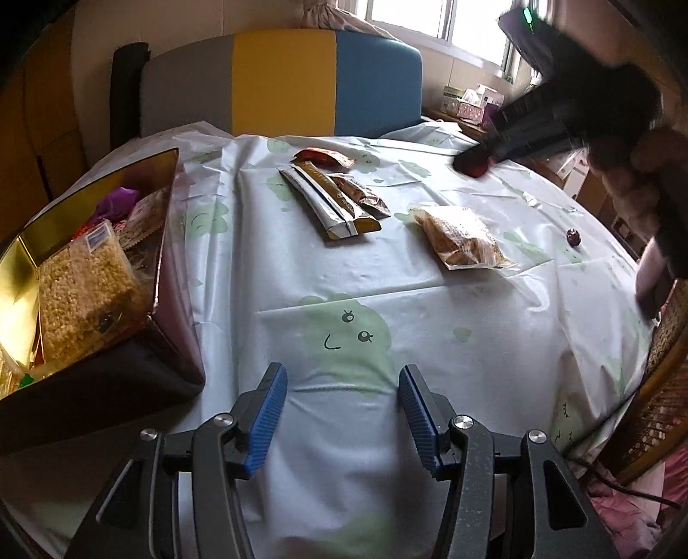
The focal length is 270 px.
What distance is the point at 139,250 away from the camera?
145 millimetres

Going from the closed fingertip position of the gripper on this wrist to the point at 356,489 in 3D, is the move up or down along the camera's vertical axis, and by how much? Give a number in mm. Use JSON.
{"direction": "down", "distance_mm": 44}

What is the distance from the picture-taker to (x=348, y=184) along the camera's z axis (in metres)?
0.25

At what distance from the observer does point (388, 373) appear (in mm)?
127

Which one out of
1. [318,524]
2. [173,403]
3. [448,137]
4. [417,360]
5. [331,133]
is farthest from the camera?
[331,133]

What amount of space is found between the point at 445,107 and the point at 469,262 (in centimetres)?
134.1

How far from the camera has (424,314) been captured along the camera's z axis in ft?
0.51

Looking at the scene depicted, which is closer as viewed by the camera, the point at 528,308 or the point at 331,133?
the point at 528,308

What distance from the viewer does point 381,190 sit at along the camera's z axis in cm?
27.3

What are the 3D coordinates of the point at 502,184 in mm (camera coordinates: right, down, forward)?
(299, -215, 393)

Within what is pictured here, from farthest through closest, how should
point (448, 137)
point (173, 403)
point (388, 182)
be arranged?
point (448, 137), point (388, 182), point (173, 403)

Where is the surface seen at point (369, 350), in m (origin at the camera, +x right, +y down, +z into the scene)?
(0.014, 0.026, 0.135)

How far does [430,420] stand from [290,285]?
0.11 m

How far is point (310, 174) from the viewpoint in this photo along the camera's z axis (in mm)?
260

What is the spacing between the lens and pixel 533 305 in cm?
17.3

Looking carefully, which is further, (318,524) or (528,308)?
(528,308)

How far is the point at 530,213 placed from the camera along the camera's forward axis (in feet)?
1.07

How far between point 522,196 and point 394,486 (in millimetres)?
497

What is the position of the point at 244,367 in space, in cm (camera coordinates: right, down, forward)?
(-4.9, 3.4, 12.3)

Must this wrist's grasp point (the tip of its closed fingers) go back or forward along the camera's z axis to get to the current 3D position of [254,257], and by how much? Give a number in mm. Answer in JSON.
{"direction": "forward", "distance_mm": 43}

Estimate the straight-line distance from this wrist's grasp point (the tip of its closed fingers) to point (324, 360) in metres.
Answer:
0.01

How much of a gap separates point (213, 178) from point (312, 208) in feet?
0.48

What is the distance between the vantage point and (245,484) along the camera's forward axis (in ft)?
0.28

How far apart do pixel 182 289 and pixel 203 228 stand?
92 millimetres

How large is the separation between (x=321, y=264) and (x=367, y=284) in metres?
0.03

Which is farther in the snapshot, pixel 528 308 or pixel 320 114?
pixel 320 114

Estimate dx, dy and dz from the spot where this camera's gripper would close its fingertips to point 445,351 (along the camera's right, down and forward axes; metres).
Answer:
(0.058, -0.006, 0.009)
